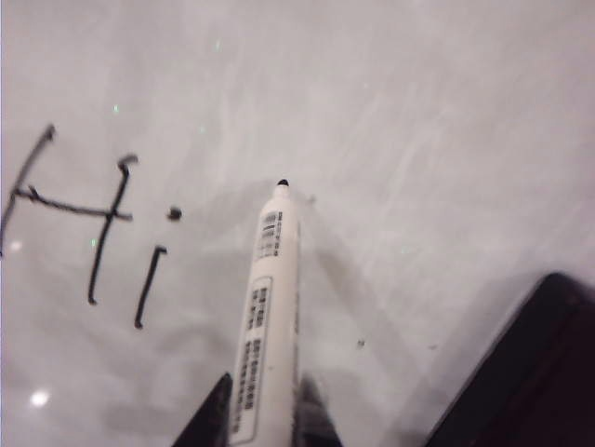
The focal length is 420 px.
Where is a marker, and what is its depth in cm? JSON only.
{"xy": [265, 377], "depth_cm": 9.1}
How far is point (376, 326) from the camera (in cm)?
19.0
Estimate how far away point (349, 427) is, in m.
0.209
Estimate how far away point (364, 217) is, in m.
0.176
